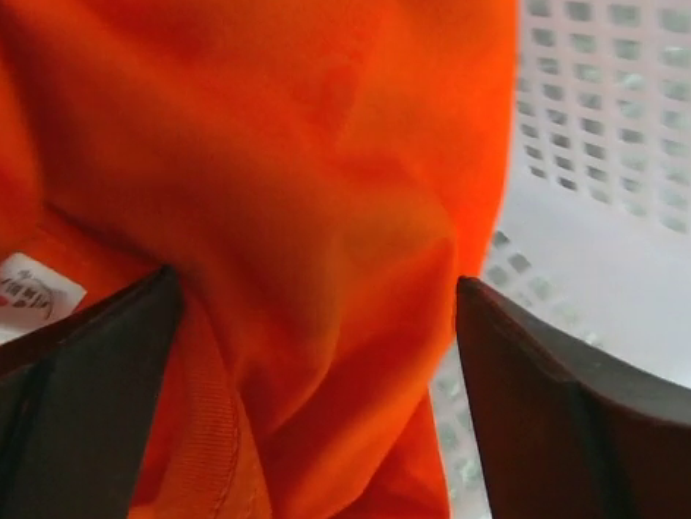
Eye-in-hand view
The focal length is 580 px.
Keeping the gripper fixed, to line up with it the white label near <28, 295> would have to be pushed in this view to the right.
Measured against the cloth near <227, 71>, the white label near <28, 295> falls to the left in the image.
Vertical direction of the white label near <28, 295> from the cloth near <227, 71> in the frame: down
